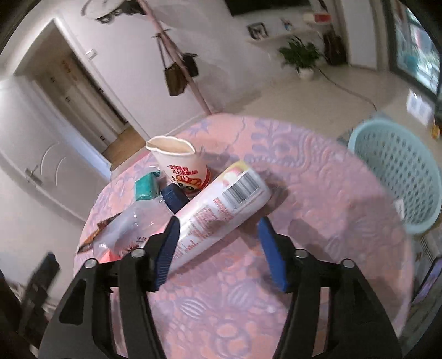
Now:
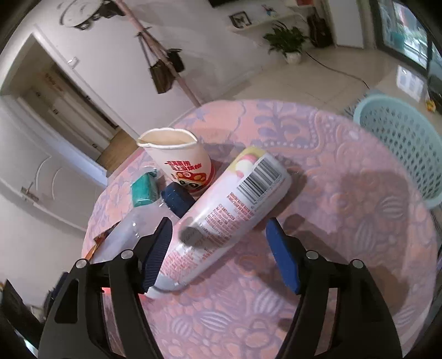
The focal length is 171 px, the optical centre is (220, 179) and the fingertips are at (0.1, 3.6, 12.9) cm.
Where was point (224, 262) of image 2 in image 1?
[207, 257]
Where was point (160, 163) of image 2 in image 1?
[164, 166]
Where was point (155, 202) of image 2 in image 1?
[155, 198]
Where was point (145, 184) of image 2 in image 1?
[149, 182]
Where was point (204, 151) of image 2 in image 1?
[201, 160]
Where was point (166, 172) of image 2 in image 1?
[168, 174]
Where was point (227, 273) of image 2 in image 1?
[208, 266]
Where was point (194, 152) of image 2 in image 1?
[192, 160]
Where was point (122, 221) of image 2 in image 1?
[123, 212]
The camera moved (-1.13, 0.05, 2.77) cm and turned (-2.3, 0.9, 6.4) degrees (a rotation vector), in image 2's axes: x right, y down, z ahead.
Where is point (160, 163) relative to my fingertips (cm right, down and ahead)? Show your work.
Match in image 1: (164, 166)
Lens distortion: small
Without the rotation = (164, 166) rotated by (2.3, -0.9, -6.4) degrees = (159, 166)
Parallax in y = 166 − 163 = 3 px, too small to triangulate
Depth by eye ≈ 15.8 cm
Right of the camera ≈ -5.8 cm
Down from the camera ≈ -1.6 cm
From the fingertips = (right, down, depth) − fingertips = (-5.8, -1.6, 15.8) − (0.1, 3.6, 12.9) = (-5.9, -5.2, 2.9) cm
Would closing now pinch that exact spot? no
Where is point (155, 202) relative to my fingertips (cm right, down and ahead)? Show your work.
Match in image 1: (155, 198)
Lens distortion: small
Without the rotation = (155, 198) rotated by (2.3, -0.9, -6.4) degrees = (154, 198)
Parallax in y = 198 − 202 = -4 px, too small to triangulate
Depth by eye ≈ 16.1 cm
Right of the camera ≈ -6.5 cm
Down from the camera ≈ 2.2 cm
From the fingertips = (right, down, depth) − fingertips = (-6.5, 2.2, 16.1) − (0.1, 3.6, 12.9) = (-6.6, -1.4, 3.2) cm
Would closing now pinch that exact spot? no
